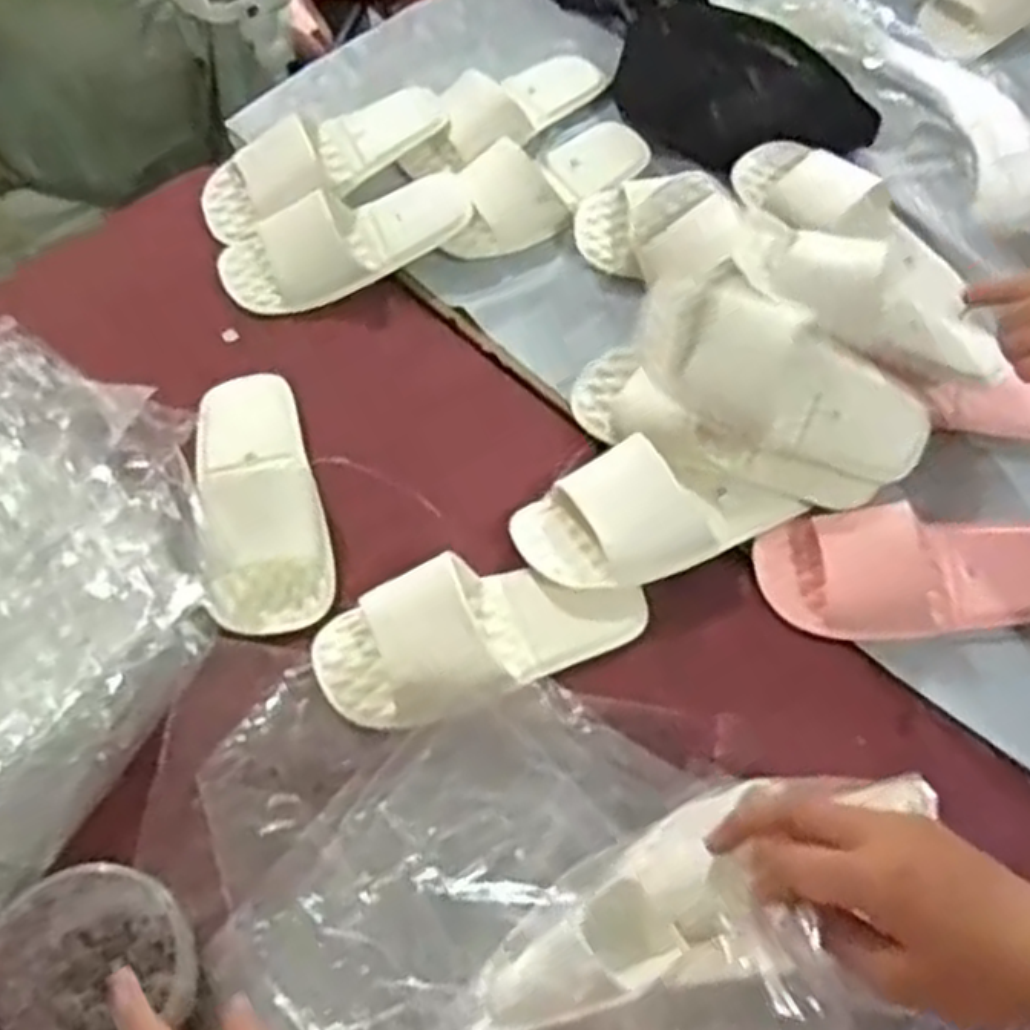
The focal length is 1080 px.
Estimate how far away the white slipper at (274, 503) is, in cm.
82.2
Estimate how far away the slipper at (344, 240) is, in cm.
96.1
